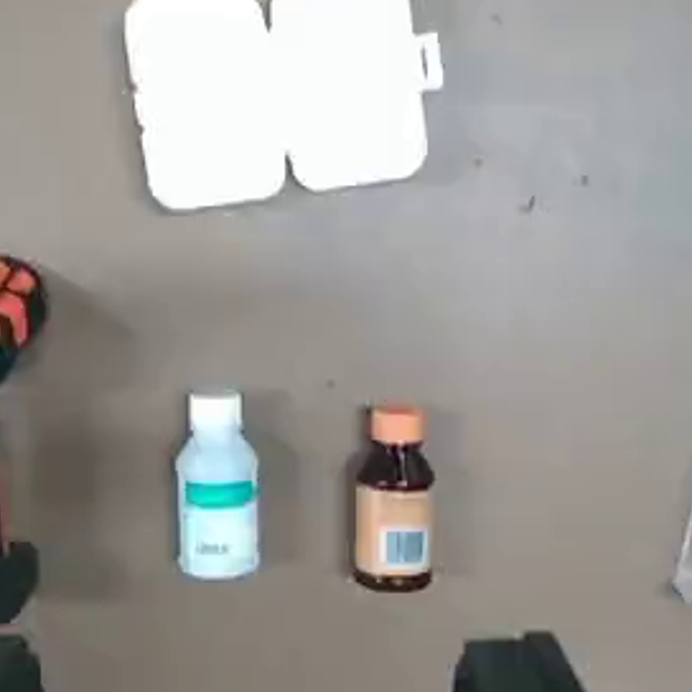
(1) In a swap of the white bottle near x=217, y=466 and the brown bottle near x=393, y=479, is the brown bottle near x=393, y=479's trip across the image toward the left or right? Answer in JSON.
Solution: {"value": "left"}
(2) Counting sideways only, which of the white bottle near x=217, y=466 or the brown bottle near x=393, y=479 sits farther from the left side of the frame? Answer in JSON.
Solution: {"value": "the brown bottle"}
